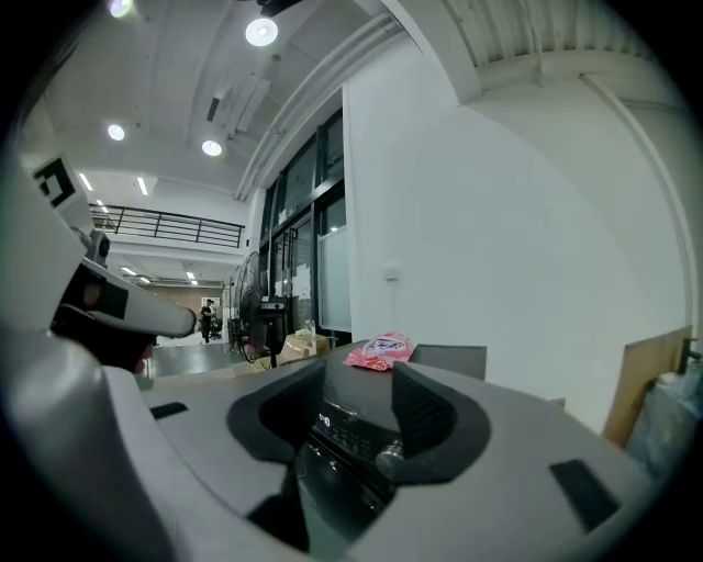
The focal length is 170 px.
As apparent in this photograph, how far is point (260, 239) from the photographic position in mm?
3868

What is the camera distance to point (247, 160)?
11.674 feet

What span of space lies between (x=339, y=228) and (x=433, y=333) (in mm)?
1564

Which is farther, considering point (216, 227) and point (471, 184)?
point (216, 227)

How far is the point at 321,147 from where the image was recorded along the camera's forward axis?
2.407 m

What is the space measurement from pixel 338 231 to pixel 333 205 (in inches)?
19.98

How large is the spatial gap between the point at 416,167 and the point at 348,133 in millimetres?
1096

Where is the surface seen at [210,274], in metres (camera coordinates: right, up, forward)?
(-4.704, 0.210, 4.393)

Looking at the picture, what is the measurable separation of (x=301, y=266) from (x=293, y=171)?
2.440 meters

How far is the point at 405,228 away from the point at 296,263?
80.93 inches

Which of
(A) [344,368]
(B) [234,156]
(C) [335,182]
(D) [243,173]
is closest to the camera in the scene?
(A) [344,368]

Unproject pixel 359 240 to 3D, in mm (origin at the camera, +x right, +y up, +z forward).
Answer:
(38, 316, 1267)

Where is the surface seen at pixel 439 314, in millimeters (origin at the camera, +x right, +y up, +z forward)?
(466, -182, 841)

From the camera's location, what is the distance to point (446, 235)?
83.4 centimetres

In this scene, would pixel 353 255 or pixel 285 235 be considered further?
pixel 285 235

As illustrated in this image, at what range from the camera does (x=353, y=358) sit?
549 mm

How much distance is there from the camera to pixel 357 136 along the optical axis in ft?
4.480

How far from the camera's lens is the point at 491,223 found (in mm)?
671

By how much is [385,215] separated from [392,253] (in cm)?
28.7

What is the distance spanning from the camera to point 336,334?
1883mm

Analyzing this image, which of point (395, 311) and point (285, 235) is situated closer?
point (395, 311)

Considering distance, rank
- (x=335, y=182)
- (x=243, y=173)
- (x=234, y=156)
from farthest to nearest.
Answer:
(x=243, y=173)
(x=234, y=156)
(x=335, y=182)

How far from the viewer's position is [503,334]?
61.5 centimetres
